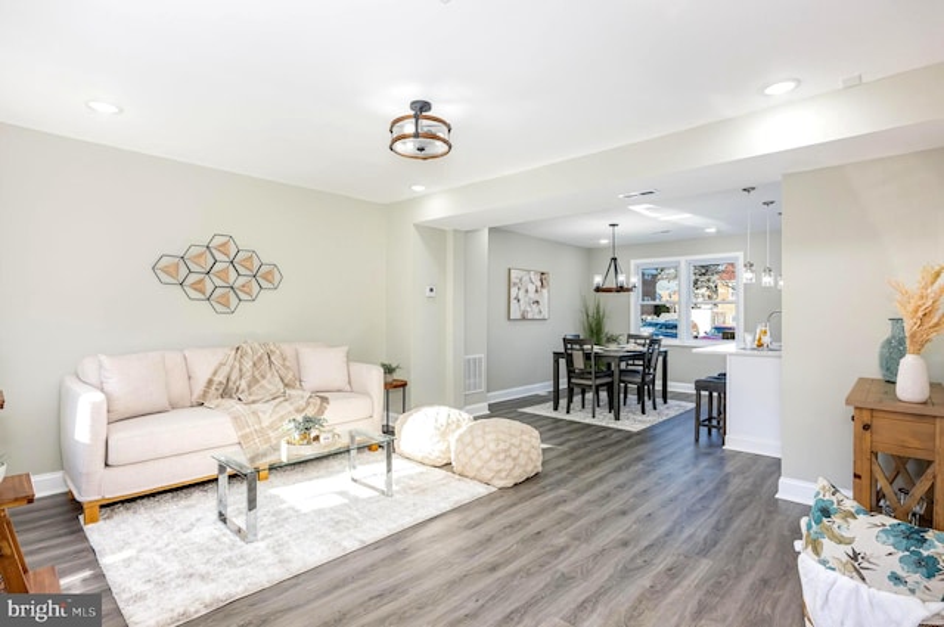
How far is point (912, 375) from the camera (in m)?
2.440
